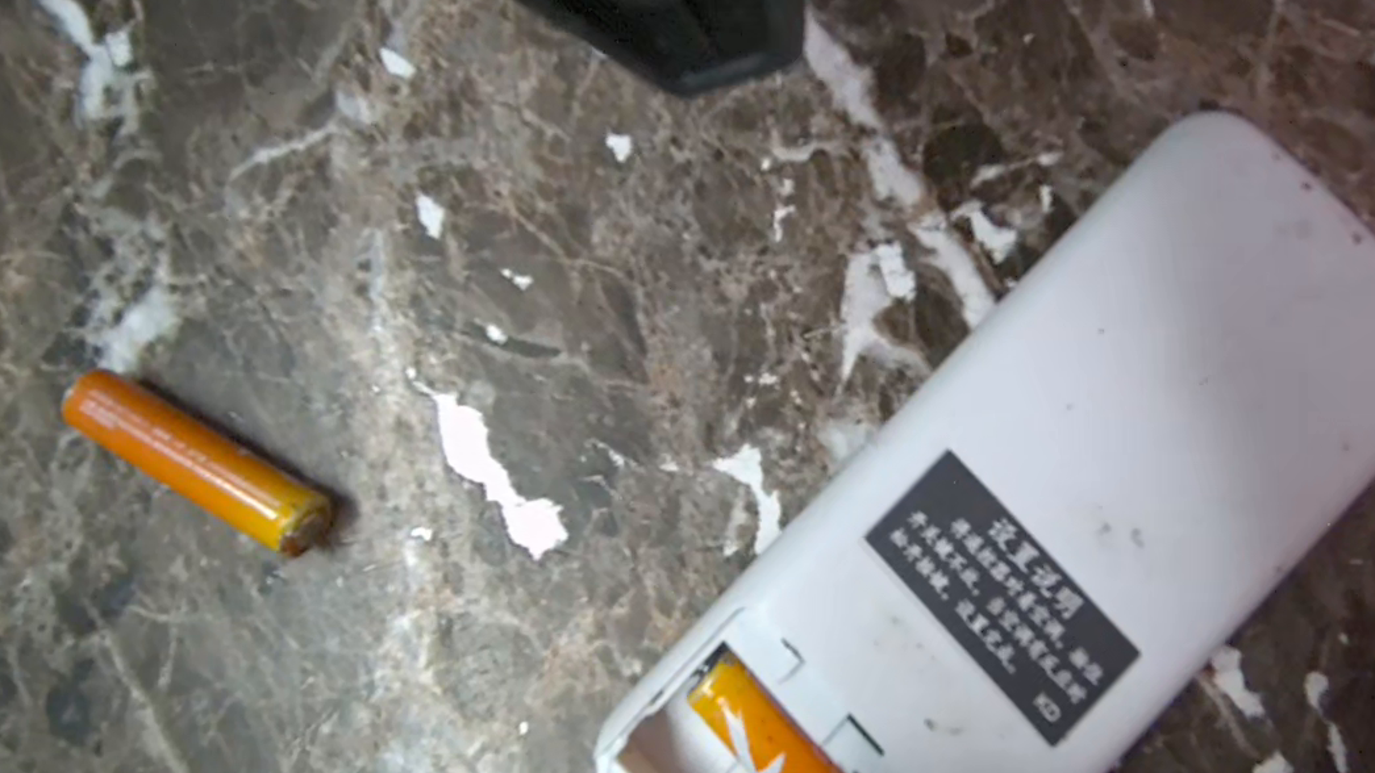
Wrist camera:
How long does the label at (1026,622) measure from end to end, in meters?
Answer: Around 0.037m
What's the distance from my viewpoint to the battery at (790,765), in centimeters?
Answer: Around 12.4cm
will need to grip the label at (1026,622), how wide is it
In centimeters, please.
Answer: Around 1.7cm
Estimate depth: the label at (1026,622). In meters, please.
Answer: Around 0.123m
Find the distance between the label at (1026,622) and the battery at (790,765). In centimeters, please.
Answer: Around 3.8cm
